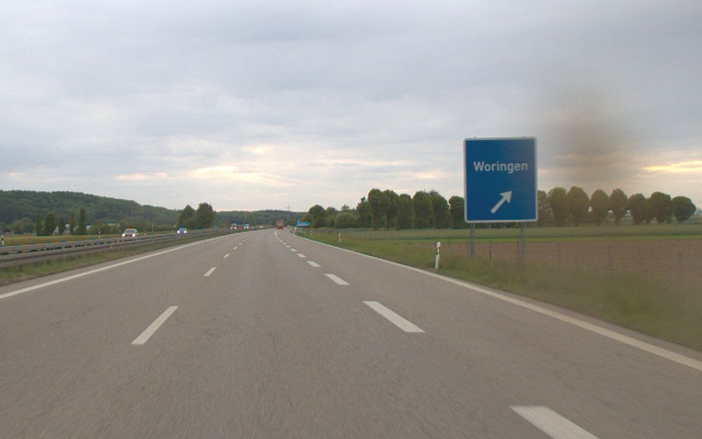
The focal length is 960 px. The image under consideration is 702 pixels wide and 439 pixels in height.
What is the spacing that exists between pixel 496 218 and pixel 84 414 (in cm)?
3099

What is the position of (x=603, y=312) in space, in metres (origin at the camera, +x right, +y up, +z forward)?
(4.51, -1.60, 17.74)

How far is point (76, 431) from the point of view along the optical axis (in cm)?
711

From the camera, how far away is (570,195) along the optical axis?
3747 cm

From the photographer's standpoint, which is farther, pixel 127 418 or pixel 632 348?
pixel 632 348

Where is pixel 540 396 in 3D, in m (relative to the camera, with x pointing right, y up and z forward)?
(1.76, -1.58, 9.18)

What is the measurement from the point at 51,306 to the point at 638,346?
36.0 feet

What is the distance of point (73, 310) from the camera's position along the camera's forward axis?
17.4m

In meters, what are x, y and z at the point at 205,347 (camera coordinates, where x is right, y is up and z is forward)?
(-1.86, -1.57, 12.23)

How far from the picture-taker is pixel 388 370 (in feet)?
34.6

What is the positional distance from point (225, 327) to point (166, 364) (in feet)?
13.7

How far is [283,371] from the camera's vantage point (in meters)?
10.3

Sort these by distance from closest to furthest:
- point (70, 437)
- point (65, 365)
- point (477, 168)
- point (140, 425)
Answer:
point (70, 437), point (140, 425), point (65, 365), point (477, 168)

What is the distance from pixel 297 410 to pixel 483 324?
806cm

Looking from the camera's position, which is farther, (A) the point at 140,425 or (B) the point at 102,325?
(B) the point at 102,325

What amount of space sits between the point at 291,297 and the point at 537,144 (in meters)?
18.9

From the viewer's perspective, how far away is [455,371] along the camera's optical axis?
1053cm

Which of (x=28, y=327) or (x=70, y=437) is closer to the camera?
(x=70, y=437)

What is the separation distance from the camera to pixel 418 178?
38242 mm

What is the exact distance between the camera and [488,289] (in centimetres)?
2525

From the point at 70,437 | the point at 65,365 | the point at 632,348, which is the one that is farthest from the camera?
the point at 632,348

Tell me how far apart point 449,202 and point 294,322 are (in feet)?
75.3

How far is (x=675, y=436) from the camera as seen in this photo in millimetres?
7485
